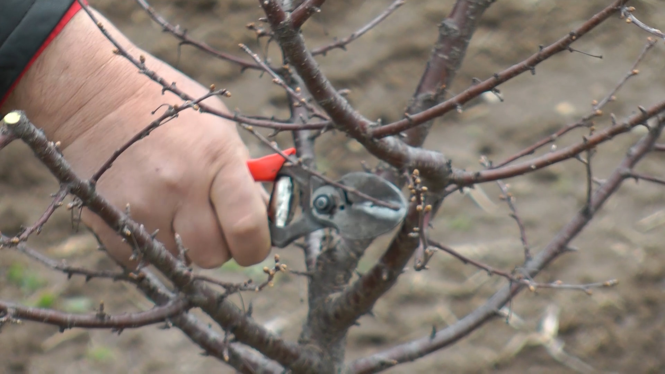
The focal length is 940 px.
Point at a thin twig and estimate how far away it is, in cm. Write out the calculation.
Pixel: (586, 118)
Edge pixels: (490, 168), (655, 44)
Size in pixels = √((655 − 490)² + (168 − 44)²) = 206 px
Real size ≈ 10.7 cm
Distance = focal length × real size / size in pixels = 940 × 10.7 / 206 = 48.8 cm
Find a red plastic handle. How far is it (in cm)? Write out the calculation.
Pixel: (268, 166)
Edge pixels: (251, 175), (294, 151)
Size in pixels = √((294 − 251)² + (175 − 151)²) = 49 px
Real size ≈ 2.6 cm
Distance = focal length × real size / size in pixels = 940 × 2.6 / 49 = 49.9 cm
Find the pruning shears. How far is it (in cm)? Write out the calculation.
Pixel: (326, 201)
Edge pixels: (254, 179), (406, 214)
Size in pixels = √((406 − 254)² + (214 − 179)²) = 156 px
Real size ≈ 8.3 cm
Distance = focal length × real size / size in pixels = 940 × 8.3 / 156 = 50.0 cm
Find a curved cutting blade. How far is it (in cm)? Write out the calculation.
Pixel: (362, 209)
Edge pixels: (312, 210), (407, 206)
Size in pixels = √((407 − 312)² + (210 − 206)²) = 95 px
Real size ≈ 5.0 cm
Distance = focal length × real size / size in pixels = 940 × 5.0 / 95 = 49.5 cm
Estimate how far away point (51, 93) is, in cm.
48.6
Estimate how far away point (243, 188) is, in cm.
49.0
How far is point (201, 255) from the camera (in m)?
0.500
